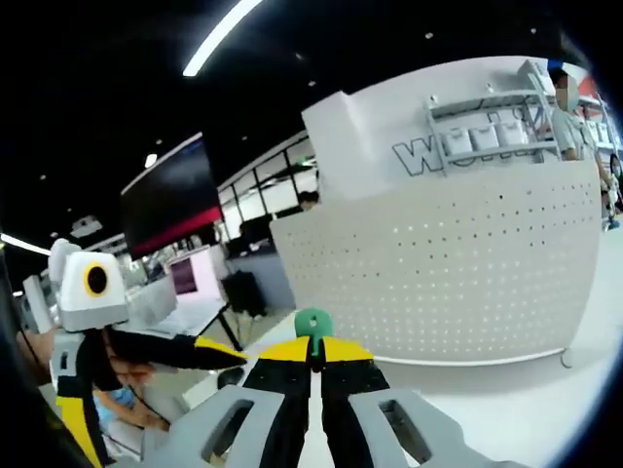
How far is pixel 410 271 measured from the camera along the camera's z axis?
1.055 ft

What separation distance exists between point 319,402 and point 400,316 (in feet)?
0.824

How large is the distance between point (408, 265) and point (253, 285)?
2596mm

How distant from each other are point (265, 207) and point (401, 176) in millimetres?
3250

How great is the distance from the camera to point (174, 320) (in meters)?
0.694

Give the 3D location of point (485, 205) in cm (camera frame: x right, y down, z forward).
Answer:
(24.3, -5.2, 21.7)

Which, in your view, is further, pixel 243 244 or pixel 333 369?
pixel 243 244

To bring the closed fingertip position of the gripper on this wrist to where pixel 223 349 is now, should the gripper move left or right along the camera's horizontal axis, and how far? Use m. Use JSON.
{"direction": "left", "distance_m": 0.090}

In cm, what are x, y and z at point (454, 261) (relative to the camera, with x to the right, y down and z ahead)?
(21.8, 3.2, 27.0)

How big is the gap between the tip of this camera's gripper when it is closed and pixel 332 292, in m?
0.318

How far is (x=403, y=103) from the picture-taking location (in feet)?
6.840

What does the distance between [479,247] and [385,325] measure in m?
0.240

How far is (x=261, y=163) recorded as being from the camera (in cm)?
438.5

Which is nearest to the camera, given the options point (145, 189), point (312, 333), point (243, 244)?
point (312, 333)

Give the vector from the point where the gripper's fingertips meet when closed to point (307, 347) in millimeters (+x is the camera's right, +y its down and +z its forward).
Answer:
(-15, -4, -37)

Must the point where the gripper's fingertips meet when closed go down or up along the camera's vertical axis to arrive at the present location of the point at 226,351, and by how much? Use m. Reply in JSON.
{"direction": "down", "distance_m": 0.039}

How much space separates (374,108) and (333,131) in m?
0.678

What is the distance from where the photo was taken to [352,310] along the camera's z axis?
1.385 feet

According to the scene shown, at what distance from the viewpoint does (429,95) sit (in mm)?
1830

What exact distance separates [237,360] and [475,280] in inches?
13.49

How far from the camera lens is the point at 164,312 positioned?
9.886 feet

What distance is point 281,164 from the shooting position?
4.087 meters

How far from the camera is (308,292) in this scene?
0.489 m

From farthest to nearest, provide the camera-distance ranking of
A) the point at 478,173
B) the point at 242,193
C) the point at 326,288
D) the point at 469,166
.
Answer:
the point at 242,193, the point at 469,166, the point at 326,288, the point at 478,173

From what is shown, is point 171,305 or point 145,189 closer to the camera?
point 145,189

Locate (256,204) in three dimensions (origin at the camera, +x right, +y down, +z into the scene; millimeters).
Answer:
(-1450, -918, 4916)

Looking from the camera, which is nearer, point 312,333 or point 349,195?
point 312,333
